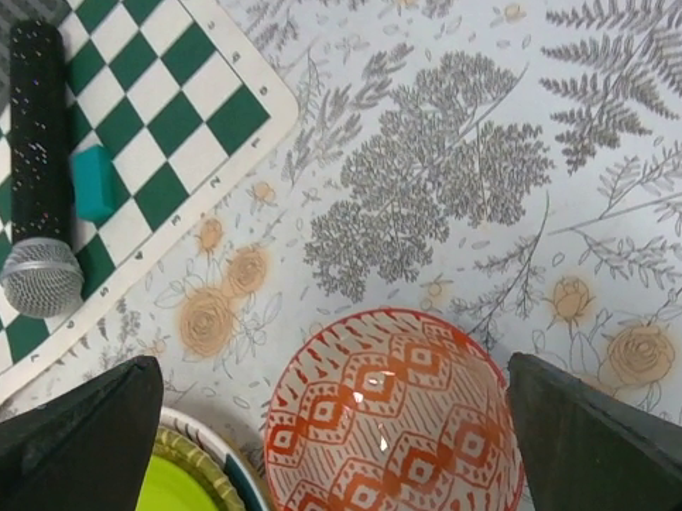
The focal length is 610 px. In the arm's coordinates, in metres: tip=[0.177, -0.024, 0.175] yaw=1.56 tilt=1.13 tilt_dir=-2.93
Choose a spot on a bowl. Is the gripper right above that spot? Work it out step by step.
Bowl: pixel (390, 443)
Where the gripper would land: (474, 394)
Gap right in the picture: about -0.047 m
Gap up in the picture: about -0.024 m
Picture right, in the arm's axes = (cos(yaw), sin(yaw)) = (cos(1.56), sin(1.56)) = (0.011, 1.000)
Picture up, in the arm's axes = (-sin(yaw), cos(yaw)) = (-1.000, 0.011)
Move = gap right * picture right + gap up * picture up = -0.047 * (0.011, 1.000) + (-0.024) * (-1.000, 0.011) = (0.023, -0.047) m
New position = tip + move = (0.177, -0.024) + (0.023, -0.047) = (0.200, -0.071) m
Length of the move = sqrt(0.023^2 + (-0.047)^2) = 0.052 m
Lined up (within 0.02 m)? 0.052 >= 0.02, so no
